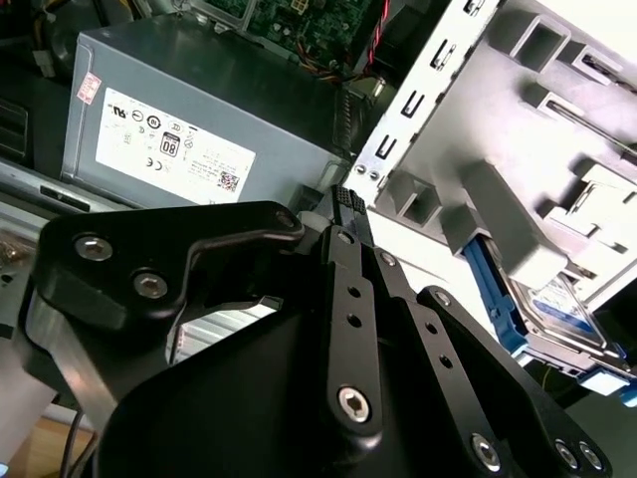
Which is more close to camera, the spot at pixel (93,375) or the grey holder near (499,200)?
The spot at pixel (93,375) is nearer the lens.

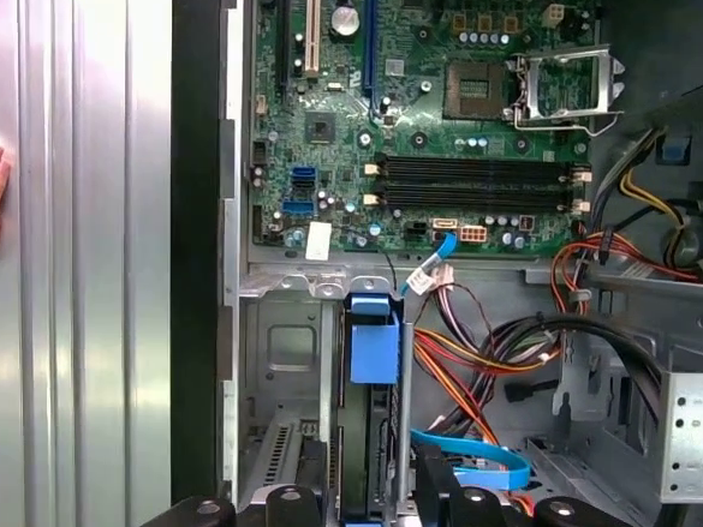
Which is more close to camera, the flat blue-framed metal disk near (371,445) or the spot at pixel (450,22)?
The flat blue-framed metal disk near (371,445) is nearer the lens.

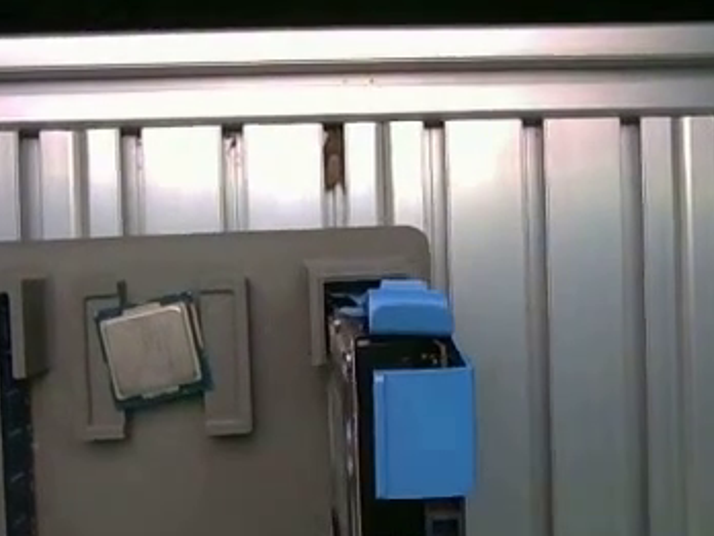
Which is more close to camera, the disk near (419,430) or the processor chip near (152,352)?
The disk is nearer the lens.

